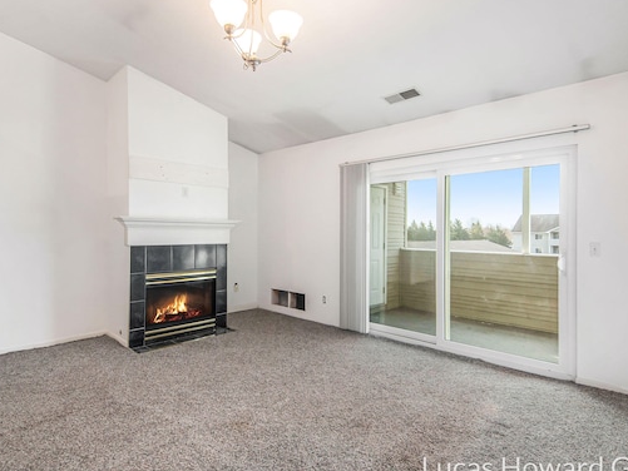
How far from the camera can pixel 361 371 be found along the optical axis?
3.49 meters

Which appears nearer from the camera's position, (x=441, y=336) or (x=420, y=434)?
(x=420, y=434)

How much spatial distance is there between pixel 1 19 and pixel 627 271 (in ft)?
19.4

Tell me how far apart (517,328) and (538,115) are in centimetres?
199

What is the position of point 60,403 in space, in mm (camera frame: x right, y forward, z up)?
(-1880, 2797, -1248)

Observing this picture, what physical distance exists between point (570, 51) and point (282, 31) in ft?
7.15

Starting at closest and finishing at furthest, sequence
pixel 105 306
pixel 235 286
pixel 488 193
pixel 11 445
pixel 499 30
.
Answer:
pixel 11 445, pixel 499 30, pixel 488 193, pixel 105 306, pixel 235 286

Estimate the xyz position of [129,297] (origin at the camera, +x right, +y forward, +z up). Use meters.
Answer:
(-2.01, 4.10, -0.67)

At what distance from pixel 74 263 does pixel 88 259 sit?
0.15 meters

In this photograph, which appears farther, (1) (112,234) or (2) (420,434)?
(1) (112,234)

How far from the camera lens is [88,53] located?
3915 millimetres

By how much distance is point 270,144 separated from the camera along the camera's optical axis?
5.59 meters

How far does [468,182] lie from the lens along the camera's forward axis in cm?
396

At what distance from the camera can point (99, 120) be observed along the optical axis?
451 centimetres

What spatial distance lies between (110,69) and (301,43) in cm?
242

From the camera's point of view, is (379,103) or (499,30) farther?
(379,103)

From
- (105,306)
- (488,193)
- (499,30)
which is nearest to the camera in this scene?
(499,30)

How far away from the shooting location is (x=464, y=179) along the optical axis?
13.1 ft

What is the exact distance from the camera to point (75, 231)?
4.36 metres

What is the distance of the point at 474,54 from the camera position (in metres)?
3.02

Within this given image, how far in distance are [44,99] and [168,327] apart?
2.89 meters

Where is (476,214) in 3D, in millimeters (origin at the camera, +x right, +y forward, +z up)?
(1659, 3926, 214)

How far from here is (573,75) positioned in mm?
3088
